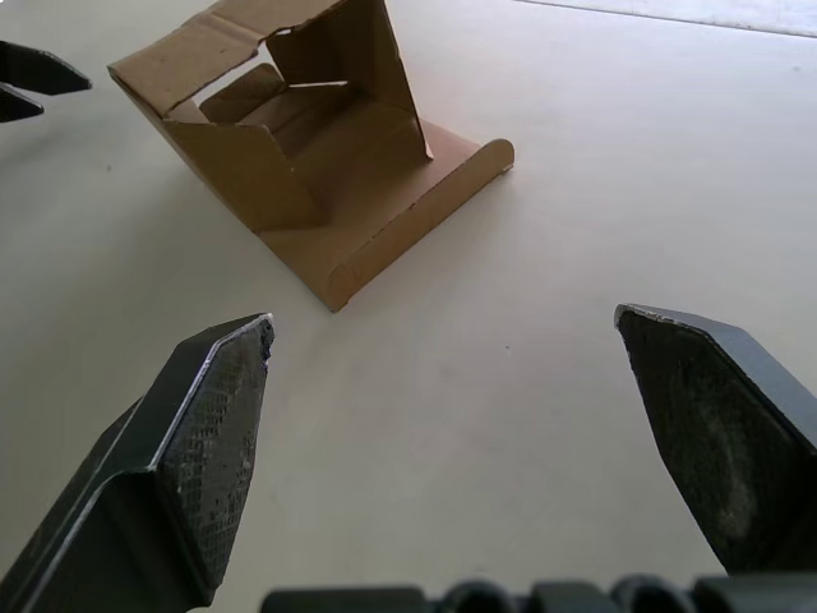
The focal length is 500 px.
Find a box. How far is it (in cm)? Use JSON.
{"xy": [307, 141], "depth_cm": 26.5}
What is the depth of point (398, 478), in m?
0.149
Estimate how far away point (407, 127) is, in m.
0.250
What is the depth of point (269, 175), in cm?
20.1
